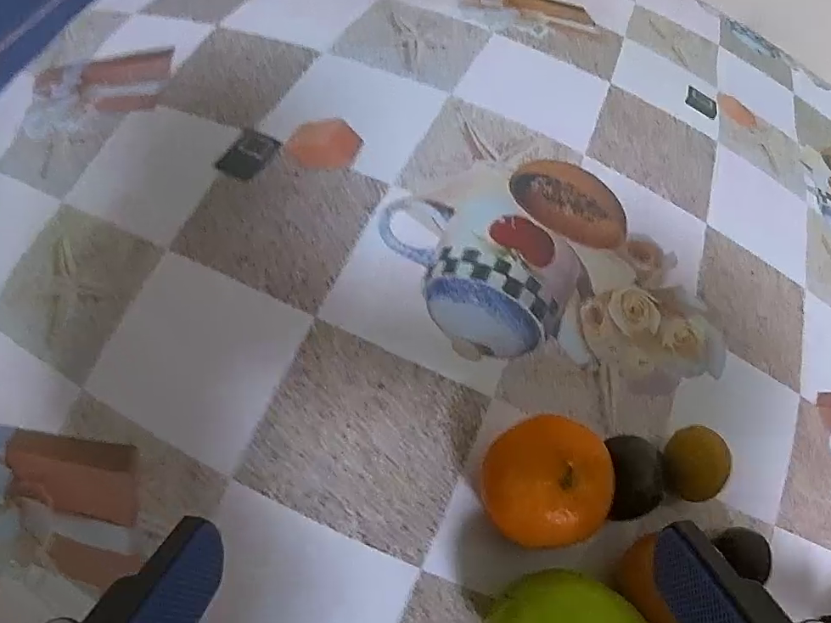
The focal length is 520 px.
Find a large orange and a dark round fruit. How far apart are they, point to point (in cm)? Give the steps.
Large orange: at (550, 469), depth ≈ 13.6 cm
Dark round fruit: at (639, 489), depth ≈ 15.1 cm
Difference in the image plane ≈ 3.5 cm
Depth difference = 15.1 − 13.6 = 1.5 cm
Straight-line distance = √(difference in the image plane² + depth difference²) = √(3.5² + 1.5²) = 3.8 cm
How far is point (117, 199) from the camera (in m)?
0.177
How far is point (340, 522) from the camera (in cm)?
15.4
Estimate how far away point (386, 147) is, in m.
0.199
